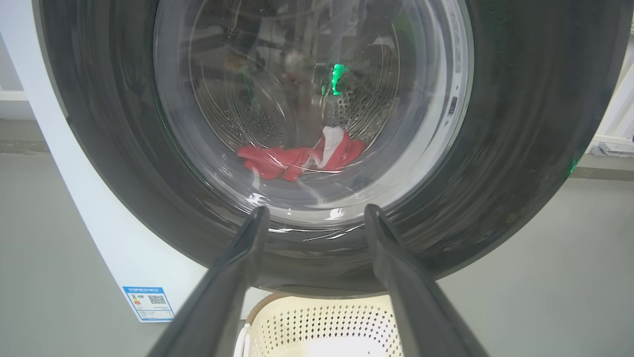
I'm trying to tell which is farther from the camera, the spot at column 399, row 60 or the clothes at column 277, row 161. That would be the clothes at column 277, row 161.
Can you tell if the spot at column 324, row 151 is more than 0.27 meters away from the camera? yes
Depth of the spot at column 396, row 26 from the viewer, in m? I'd estimate 0.27 meters.
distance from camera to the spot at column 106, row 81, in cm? I'd estimate 23 centimeters.
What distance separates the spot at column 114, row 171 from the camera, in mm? Around 261 millimeters.
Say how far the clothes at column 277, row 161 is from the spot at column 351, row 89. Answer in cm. Roughly 16 centimeters.
